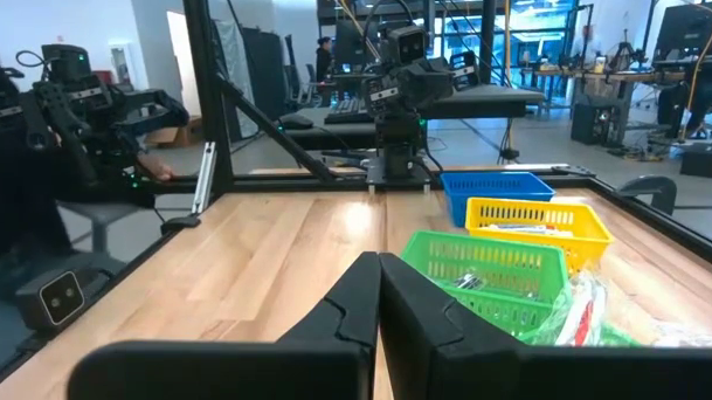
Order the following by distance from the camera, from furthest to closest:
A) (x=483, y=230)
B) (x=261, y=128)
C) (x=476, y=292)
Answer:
1. (x=261, y=128)
2. (x=483, y=230)
3. (x=476, y=292)

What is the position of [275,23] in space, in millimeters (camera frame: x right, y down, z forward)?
(-846, -1840, 3940)

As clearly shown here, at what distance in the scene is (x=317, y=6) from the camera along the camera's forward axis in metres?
3.817

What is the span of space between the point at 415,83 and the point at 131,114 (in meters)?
0.706

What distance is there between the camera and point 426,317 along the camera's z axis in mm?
68

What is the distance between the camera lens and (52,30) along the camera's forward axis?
3.348 meters

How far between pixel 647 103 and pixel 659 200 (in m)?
4.813

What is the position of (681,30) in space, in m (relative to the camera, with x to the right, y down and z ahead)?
(3.242, -1.685, 3.824)

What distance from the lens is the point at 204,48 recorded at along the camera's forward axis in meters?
0.682

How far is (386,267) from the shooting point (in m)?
0.093

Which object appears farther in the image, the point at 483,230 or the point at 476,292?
the point at 483,230

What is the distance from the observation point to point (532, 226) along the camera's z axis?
509mm

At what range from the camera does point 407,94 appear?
0.558 m

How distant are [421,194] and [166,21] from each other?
476.9 centimetres

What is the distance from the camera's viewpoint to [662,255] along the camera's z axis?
482mm

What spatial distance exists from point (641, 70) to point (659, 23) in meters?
0.474

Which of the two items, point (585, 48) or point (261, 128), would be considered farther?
point (585, 48)

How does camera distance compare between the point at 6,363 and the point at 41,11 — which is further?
the point at 41,11

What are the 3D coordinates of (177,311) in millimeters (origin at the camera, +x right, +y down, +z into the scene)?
(-193, 120, 402)

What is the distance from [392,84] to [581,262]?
0.345 metres

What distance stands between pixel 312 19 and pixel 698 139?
413.5 centimetres

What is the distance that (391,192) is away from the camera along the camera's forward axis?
74.9cm

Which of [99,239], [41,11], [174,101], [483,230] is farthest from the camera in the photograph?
[41,11]
